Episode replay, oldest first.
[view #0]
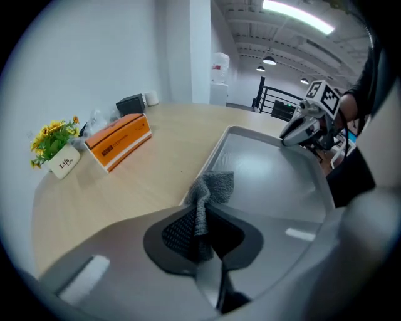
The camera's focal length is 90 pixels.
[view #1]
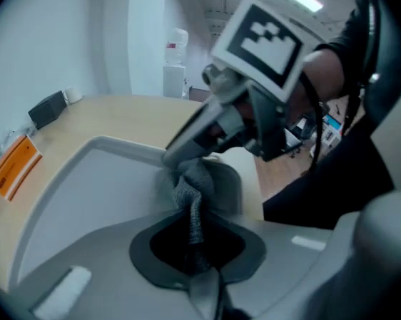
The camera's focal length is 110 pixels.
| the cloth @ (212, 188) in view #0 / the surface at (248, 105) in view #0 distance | 4765 mm. |
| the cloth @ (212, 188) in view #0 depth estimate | 116 mm. |
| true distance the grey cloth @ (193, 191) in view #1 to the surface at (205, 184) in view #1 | 17 mm. |
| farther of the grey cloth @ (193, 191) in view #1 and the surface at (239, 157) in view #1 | The surface at (239, 157) in view #1. |
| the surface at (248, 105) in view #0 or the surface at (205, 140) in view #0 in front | The surface at (205, 140) in view #0. |
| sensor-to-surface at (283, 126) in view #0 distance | 343 mm. |
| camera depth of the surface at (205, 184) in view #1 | 129 mm. |
